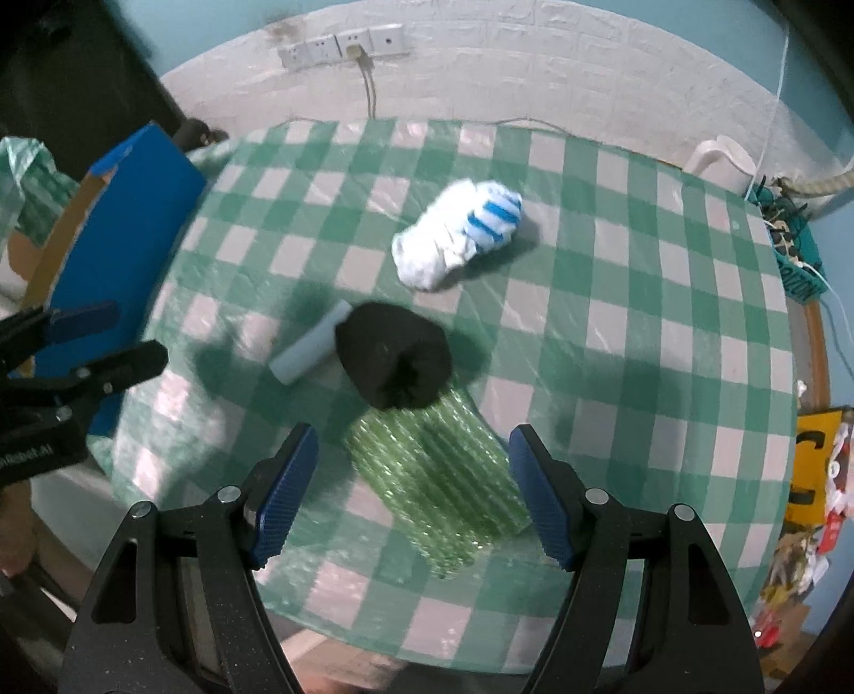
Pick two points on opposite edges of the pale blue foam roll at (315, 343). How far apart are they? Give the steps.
Actual size ≈ 2.3 cm
Endpoints: (305, 332), (328, 358)
Size in pixels = √((328 - 305)² + (358 - 332)²) = 35 px
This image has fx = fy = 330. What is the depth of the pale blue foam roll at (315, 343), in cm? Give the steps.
Distance from the camera = focal length × actual size / size in pixels = 330 × 2.3 / 35 = 21.7 cm
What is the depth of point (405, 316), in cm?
17.1
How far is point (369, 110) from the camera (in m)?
0.732
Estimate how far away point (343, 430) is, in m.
0.200
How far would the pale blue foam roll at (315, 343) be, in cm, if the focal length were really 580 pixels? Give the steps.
Distance from the camera = focal length × actual size / size in pixels = 580 × 2.3 / 35 = 38.1 cm
